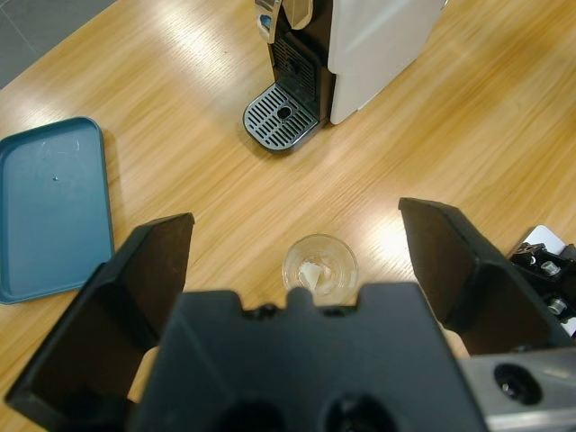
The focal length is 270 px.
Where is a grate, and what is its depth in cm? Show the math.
Position in the image: (276, 121)
Opposite edges: (256, 99), (298, 141)
Size in the image = √((298 - 256)² + (141 - 99)²) = 59 px
Physical size ≈ 8.2 cm
Distance = focal length · physical size / size in the image = 270 · 8.2 / 59 = 37.5 cm
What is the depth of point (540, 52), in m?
0.39
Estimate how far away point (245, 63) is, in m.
0.40
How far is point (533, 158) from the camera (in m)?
0.35
